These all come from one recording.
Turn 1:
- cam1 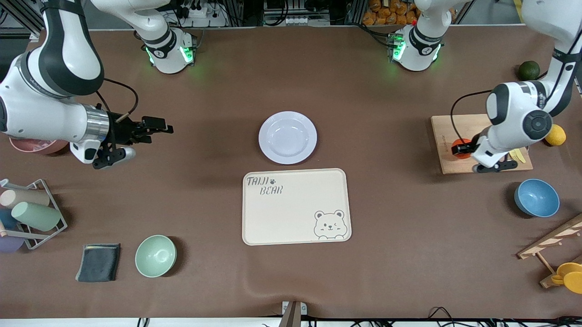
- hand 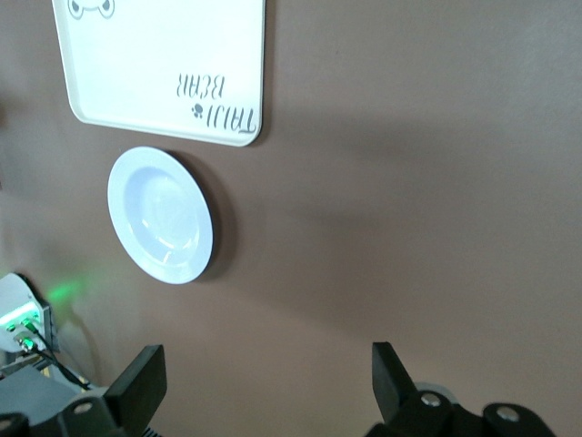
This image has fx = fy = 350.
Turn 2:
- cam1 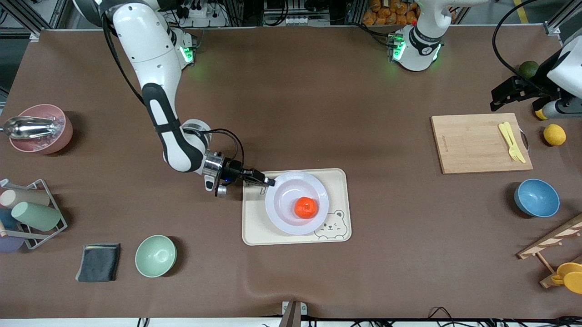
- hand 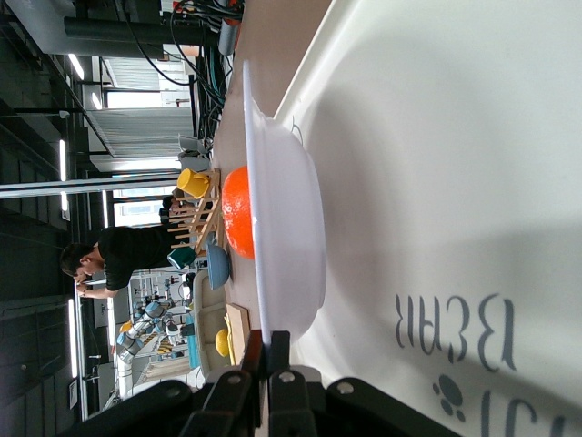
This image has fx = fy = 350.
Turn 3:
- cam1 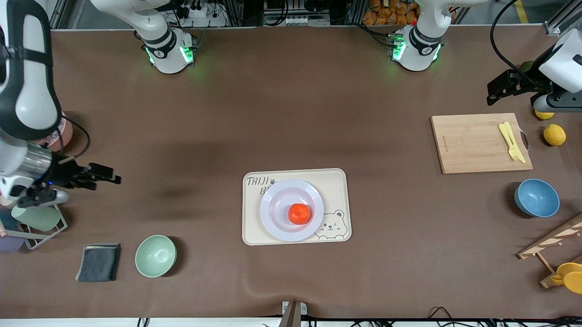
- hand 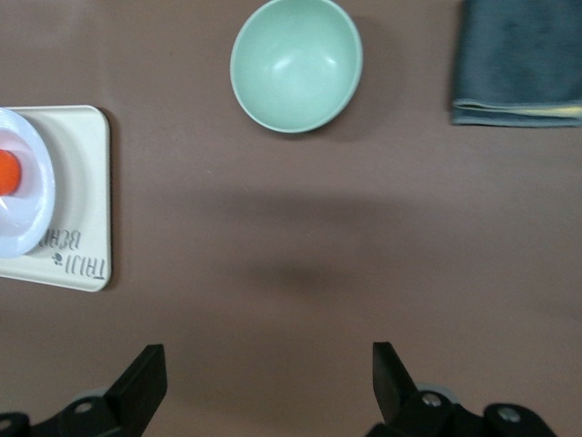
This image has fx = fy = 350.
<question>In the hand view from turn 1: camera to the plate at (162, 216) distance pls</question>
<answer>roughly 22.6 in</answer>
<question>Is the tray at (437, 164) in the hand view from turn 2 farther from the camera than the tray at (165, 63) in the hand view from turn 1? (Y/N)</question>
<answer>N</answer>
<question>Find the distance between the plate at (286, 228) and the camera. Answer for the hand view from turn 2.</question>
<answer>roughly 7.1 in</answer>
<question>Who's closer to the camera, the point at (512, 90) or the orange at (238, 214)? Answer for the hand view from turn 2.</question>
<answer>the point at (512, 90)</answer>
